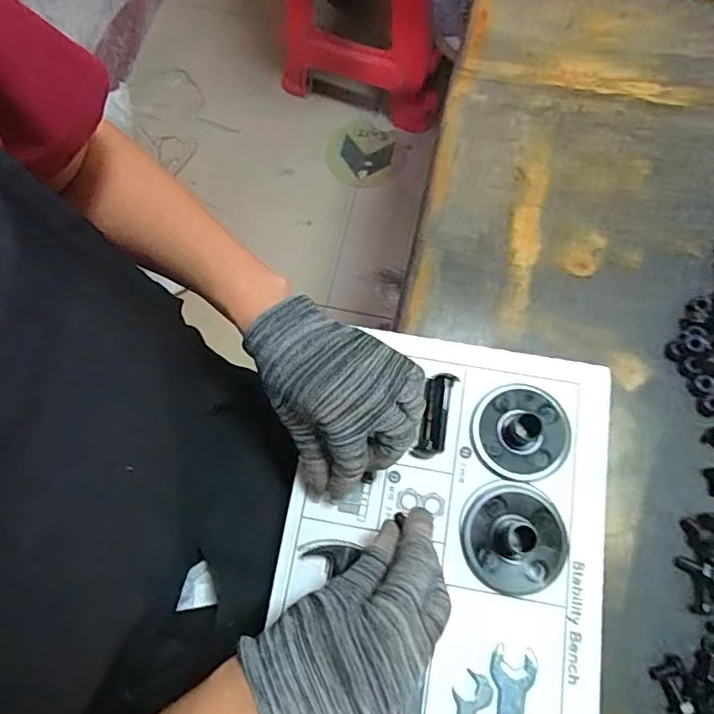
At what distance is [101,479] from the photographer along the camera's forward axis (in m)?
0.263

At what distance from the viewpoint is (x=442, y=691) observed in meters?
0.369

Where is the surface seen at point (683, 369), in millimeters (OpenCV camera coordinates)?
(255, 10, 436)

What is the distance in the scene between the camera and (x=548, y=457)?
0.412m

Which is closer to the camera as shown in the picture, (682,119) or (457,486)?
(457,486)

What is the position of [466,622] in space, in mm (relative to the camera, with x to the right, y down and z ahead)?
(75, 182, 383)

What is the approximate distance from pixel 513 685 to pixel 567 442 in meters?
0.170

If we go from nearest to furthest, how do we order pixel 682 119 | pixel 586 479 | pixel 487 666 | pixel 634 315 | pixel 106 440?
pixel 106 440
pixel 487 666
pixel 586 479
pixel 634 315
pixel 682 119

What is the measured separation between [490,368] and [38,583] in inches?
12.78

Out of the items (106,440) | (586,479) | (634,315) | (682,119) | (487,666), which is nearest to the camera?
(106,440)

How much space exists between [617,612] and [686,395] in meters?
0.171

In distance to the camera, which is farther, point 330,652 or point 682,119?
point 682,119

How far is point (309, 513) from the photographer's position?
0.406 m

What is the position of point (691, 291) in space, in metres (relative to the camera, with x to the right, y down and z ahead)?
(0.273, -0.053, 0.455)

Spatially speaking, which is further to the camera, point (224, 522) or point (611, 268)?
point (611, 268)

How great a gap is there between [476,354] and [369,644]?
23.7 cm

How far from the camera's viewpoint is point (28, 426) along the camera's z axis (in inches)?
8.92

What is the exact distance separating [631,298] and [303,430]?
0.959ft

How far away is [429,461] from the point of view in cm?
41.7

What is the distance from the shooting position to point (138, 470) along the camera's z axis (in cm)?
28.7

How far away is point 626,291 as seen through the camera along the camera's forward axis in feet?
1.523

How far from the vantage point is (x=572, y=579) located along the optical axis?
0.390 m

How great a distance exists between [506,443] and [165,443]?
0.243m
